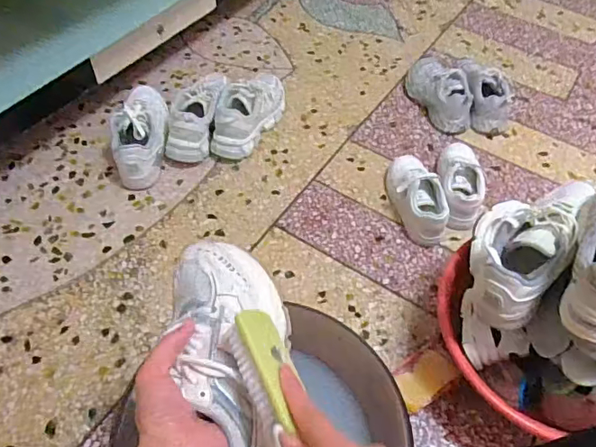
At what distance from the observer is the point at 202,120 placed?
1.152 m

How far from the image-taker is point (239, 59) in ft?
4.805

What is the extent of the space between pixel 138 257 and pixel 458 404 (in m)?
0.658

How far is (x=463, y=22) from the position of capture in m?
1.592

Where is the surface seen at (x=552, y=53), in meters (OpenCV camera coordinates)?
(0.752, -0.503, 1.503)

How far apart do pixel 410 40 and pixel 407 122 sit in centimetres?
39.1

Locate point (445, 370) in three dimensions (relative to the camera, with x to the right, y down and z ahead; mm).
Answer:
(249, 248, 855)

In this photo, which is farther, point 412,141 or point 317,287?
point 412,141

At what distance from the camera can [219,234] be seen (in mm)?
1056

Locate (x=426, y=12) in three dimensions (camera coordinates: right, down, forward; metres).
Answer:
(0.409, -0.676, 1.624)

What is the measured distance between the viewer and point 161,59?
141.8 centimetres

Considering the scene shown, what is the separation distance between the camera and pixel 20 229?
1092 mm

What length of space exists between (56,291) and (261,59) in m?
0.850

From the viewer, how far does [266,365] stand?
37.6cm

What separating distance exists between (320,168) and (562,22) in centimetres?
104.9

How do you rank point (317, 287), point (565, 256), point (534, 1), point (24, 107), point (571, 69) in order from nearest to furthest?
point (565, 256)
point (317, 287)
point (24, 107)
point (571, 69)
point (534, 1)

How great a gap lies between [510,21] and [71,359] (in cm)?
156.6

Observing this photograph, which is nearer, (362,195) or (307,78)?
(362,195)

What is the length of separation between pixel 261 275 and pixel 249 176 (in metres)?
0.684

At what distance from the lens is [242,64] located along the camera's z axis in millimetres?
1440

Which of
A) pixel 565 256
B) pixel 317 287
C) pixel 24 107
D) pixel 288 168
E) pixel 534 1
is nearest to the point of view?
pixel 565 256

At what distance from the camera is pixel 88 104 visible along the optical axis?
4.395 ft

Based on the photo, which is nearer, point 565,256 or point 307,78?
point 565,256
